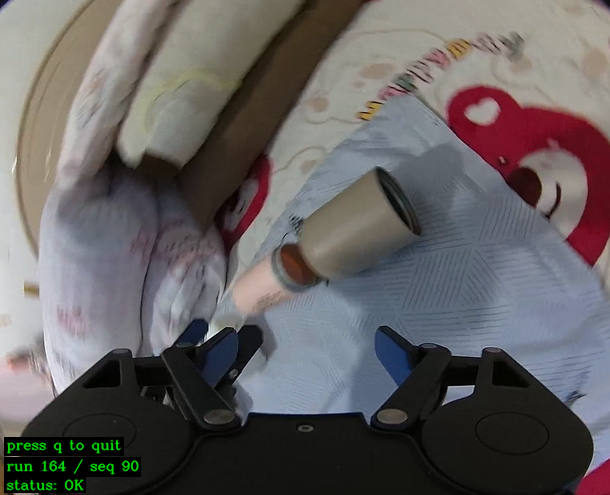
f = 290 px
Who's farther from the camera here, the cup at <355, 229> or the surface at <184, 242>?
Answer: the surface at <184, 242>
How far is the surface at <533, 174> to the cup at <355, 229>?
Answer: 19.3 centimetres
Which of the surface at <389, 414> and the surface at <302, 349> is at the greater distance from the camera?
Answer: the surface at <302, 349>
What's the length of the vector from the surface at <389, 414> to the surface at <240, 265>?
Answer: 45.8 centimetres
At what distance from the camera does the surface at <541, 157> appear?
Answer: 20.9 centimetres
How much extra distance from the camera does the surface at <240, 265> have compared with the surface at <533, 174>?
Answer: 27.9 centimetres
